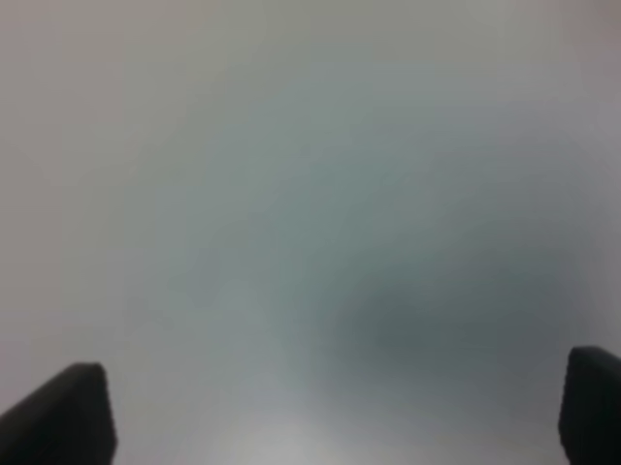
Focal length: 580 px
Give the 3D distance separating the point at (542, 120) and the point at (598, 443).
Straight line: 25.2 centimetres.

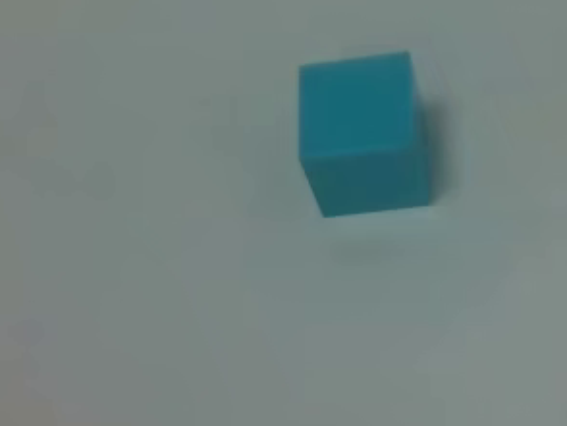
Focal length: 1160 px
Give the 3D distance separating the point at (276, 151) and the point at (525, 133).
Straight line: 9.3 centimetres.

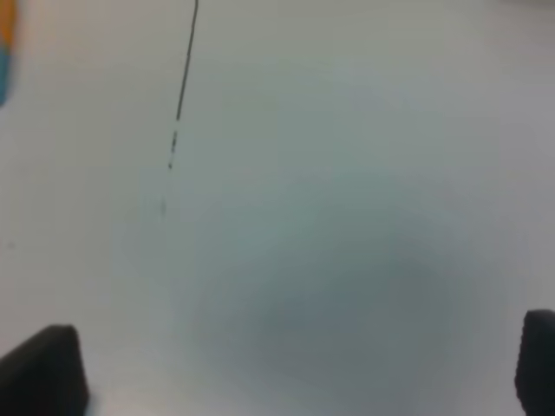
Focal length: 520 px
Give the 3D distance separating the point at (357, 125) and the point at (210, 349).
Straight line: 17.8 centimetres.

